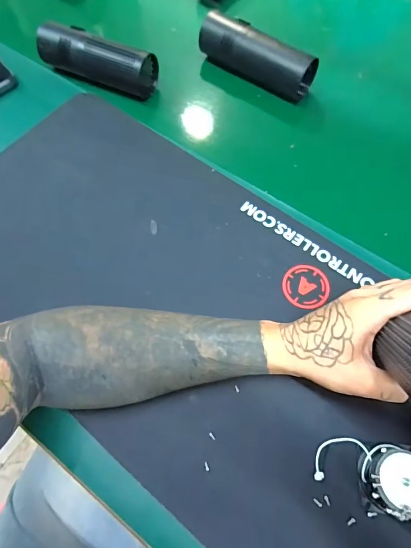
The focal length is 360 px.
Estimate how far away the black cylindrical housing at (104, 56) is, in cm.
50.8
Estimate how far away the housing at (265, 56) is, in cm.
50.0
